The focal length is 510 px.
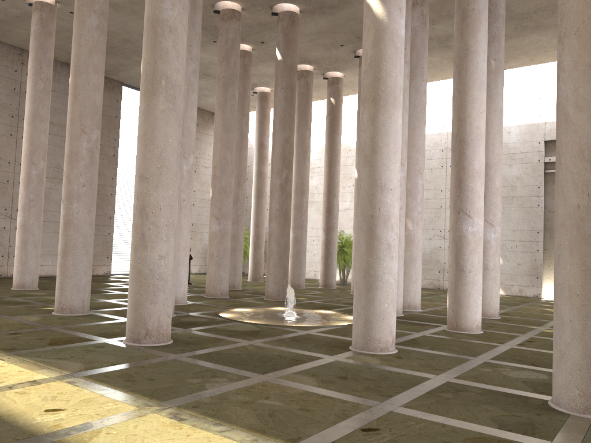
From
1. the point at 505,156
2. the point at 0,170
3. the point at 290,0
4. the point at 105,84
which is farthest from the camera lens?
the point at 105,84

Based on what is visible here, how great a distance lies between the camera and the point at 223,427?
5.09m

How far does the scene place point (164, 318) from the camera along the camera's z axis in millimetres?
9191

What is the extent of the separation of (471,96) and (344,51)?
36.4 feet

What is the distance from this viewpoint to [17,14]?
20.0 metres

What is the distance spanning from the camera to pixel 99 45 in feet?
41.9

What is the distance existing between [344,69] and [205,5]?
8201 millimetres

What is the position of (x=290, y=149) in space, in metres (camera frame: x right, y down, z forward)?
(-0.19, -2.56, 18.08)

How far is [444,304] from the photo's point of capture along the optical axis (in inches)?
738

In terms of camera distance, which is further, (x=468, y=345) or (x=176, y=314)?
(x=176, y=314)

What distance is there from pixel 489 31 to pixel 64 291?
14.1m

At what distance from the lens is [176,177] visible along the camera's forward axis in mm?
9457

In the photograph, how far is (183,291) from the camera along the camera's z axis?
15367 millimetres

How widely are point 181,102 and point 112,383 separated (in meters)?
5.27

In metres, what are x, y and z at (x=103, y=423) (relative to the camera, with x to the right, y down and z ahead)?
(-1.91, 2.00, 5.08)

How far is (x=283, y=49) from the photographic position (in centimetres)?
1821

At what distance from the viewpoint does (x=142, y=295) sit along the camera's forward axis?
9045 millimetres

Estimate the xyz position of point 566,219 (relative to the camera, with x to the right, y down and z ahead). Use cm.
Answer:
(331, -2, 626)

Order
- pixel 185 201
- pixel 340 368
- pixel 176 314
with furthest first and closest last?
pixel 185 201 > pixel 176 314 > pixel 340 368

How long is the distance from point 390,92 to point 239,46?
34.8ft

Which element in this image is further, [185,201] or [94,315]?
[185,201]

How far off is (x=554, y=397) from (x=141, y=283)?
6.62 meters

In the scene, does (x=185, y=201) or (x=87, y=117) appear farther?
(x=185, y=201)
